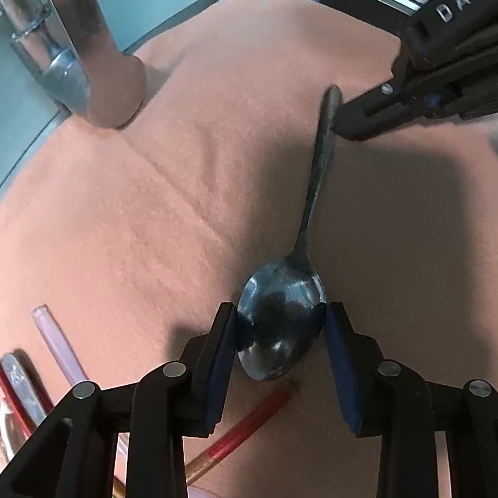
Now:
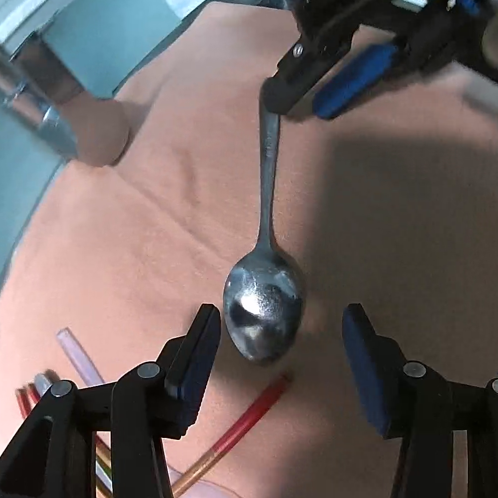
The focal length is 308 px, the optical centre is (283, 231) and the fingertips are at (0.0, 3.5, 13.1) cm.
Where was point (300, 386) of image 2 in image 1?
[304, 394]
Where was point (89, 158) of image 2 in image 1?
[94, 117]
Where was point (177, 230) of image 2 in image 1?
[189, 214]
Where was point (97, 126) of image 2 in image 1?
[111, 83]
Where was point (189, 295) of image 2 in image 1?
[194, 287]
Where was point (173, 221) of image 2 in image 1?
[186, 203]
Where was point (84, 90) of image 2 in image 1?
[107, 37]
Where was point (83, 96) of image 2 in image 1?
[103, 45]
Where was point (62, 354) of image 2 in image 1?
[36, 334]
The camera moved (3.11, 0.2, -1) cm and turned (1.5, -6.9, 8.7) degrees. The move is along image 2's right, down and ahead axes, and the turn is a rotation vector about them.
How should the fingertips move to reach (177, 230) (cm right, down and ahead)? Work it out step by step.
Match in image 1: (189, 214)
Lens distortion: small
With the camera's turn undone = (189, 214) rotated by (-1.5, 6.9, -8.7) degrees = (227, 234)
Shift in x = 227 - 177 = 50 px
Pixels from centre = 227 - 283 = -56 px
Depth = (focal length * move right - pixels from centre * move ahead) / shift = (308 * 3.11 - (-56) * (-1)) / 50 = (957.88 - 56) / 50 = 901.88 / 50 = 18.0 cm
Right of the camera: about -6.5 cm
Down from the camera: about -0.1 cm
Offset = (right, down, depth) - fingertips = (-6.5, -0.1, 18.0) - (0.0, 3.5, 13.1) = (-6.5, -3.6, 4.9) cm
If I closed now, would that point be between the fingertips? no
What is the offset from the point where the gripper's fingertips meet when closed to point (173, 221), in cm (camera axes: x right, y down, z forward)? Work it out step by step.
Match in image 1: (186, 203)
Lens distortion: small
With the camera's turn undone = (186, 203) rotated by (-1.5, 6.9, -8.7) degrees = (223, 224)
Shift in x = 223 - 173 = 50 px
Pixels from centre = 223 - 283 = -60 px
Depth = (focal length * move right - pixels from centre * move ahead) / shift = (308 * 3.11 - (-60) * (-1)) / 50 = (957.88 - 60) / 50 = 897.88 / 50 = 18.0 cm
Right of the camera: about -6.7 cm
Down from the camera: about -0.6 cm
Offset = (right, down, depth) - fingertips = (-6.7, -0.6, 18.0) - (0.0, 3.5, 13.1) = (-6.7, -4.1, 4.9) cm
If I closed now, would that point be between the fingertips? no
